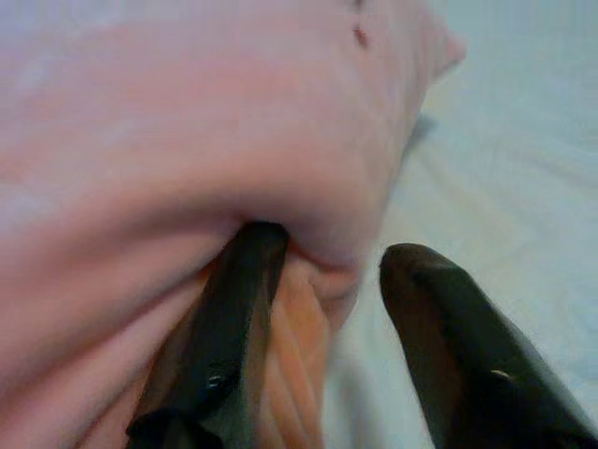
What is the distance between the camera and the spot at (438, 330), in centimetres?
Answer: roughly 6.8 cm
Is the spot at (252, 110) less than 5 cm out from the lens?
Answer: no
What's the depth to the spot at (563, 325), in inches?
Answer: roughly 8.5 in
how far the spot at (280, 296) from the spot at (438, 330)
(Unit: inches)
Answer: roughly 1.8 in
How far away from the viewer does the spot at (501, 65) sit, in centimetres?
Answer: roughly 43.8 cm
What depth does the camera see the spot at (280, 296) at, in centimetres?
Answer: roughly 10.3 cm
